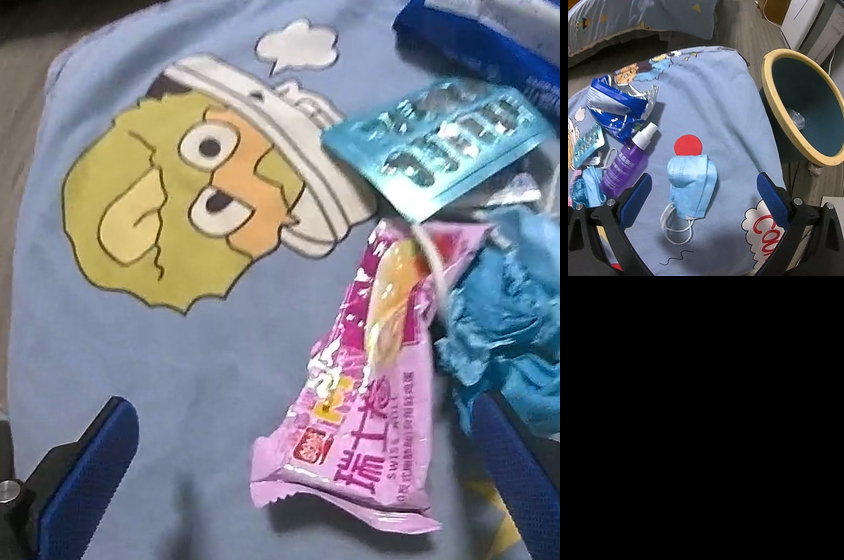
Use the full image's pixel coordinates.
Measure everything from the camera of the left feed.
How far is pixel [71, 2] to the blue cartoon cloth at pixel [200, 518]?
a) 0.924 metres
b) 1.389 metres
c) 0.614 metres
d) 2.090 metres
a) 0.924 metres
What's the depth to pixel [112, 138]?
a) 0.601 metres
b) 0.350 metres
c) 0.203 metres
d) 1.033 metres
c) 0.203 metres
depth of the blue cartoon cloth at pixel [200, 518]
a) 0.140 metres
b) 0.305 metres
a) 0.140 metres
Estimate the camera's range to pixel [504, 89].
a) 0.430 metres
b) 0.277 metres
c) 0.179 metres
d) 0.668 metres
c) 0.179 metres
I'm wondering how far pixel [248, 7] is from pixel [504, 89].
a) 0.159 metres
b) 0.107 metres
a) 0.159 metres
